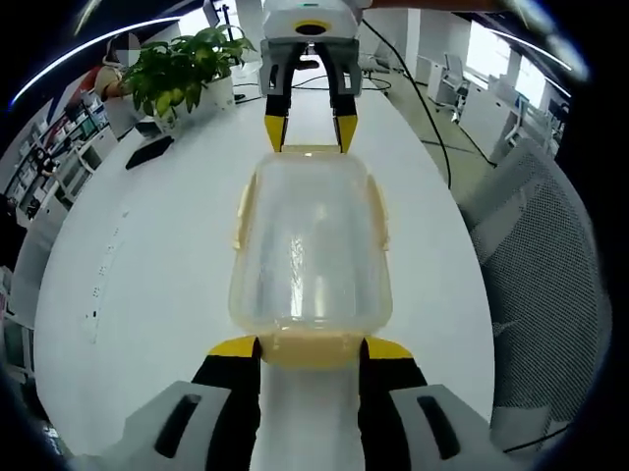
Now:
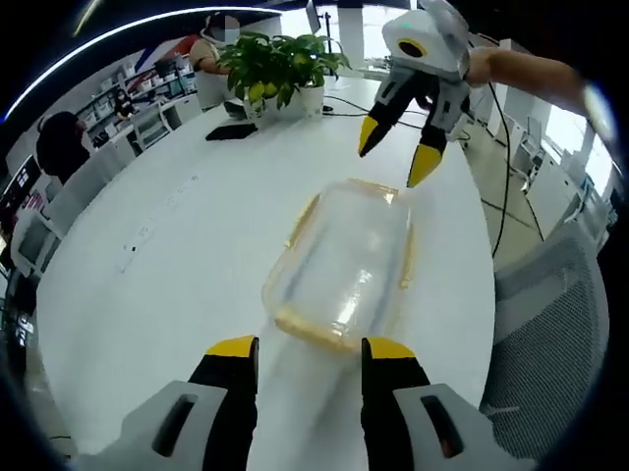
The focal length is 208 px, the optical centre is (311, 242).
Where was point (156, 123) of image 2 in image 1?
[78, 169]
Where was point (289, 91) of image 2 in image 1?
[197, 91]
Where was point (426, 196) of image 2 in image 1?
[363, 151]
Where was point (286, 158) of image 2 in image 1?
[210, 158]
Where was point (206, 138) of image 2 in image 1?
[127, 167]
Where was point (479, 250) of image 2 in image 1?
[435, 187]
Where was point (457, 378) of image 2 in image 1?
[461, 317]
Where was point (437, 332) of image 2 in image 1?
[424, 281]
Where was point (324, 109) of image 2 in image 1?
[236, 98]
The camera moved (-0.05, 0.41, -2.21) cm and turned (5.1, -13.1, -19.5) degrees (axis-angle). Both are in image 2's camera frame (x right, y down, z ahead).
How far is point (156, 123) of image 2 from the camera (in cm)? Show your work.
Same point in image 1: (78, 169)
Lens distortion: too large to triangulate
Estimated depth ≈ 191.7 cm
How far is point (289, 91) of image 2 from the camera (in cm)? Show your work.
Same point in image 1: (197, 91)
Lens distortion: too large to triangulate
Estimated depth ≈ 47.1 cm
